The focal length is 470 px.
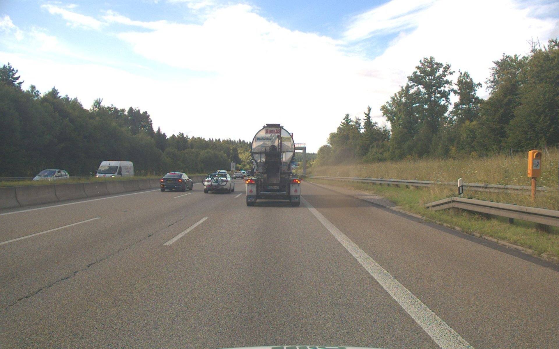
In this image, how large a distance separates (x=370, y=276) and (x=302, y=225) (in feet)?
22.6

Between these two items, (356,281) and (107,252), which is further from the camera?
(107,252)

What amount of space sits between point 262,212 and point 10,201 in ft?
33.6

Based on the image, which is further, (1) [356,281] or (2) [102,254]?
(2) [102,254]

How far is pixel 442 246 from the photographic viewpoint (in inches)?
388

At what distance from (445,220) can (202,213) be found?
27.6 ft

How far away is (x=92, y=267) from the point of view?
7.52 m

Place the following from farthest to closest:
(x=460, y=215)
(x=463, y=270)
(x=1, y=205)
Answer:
(x=1, y=205) > (x=460, y=215) > (x=463, y=270)

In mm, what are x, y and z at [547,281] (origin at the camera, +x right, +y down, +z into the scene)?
(3763, 1497, 6715)

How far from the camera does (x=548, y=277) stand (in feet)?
22.8

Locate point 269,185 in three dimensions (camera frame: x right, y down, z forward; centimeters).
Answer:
(-62, 56, 2055)

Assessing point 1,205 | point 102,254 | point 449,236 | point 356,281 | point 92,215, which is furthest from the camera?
point 1,205

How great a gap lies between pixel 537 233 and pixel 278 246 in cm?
570

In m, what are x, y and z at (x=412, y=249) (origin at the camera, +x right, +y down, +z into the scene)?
(2.57, 1.49, 9.45)

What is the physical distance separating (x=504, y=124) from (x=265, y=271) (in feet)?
216

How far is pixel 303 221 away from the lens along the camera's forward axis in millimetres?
14740

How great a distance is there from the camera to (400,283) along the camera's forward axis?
648 centimetres

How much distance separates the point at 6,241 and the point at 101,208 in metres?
9.34

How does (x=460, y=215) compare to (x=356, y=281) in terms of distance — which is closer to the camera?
(x=356, y=281)

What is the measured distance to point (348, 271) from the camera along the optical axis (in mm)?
7302

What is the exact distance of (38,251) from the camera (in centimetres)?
912

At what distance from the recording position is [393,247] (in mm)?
9571

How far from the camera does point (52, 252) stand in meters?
8.91
